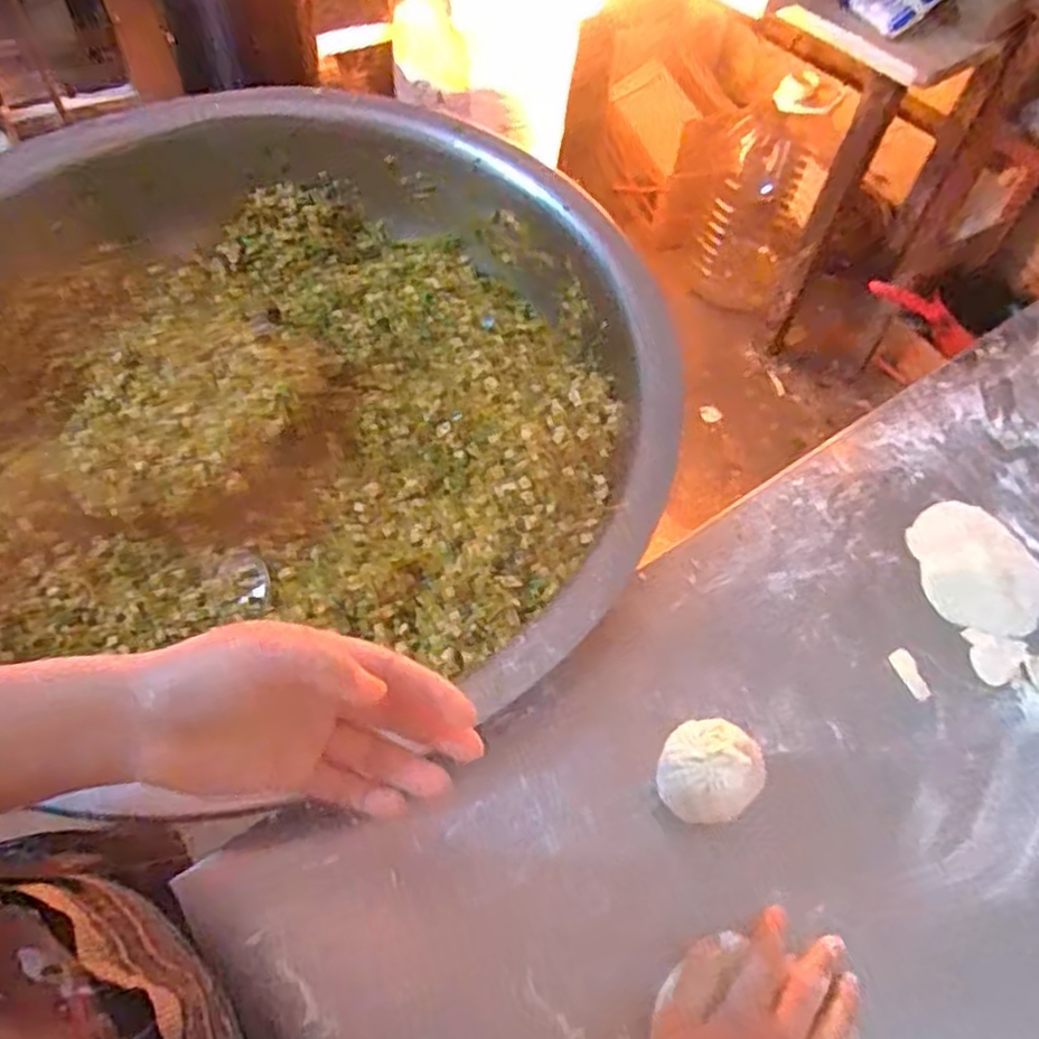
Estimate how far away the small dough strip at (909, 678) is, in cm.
58.7
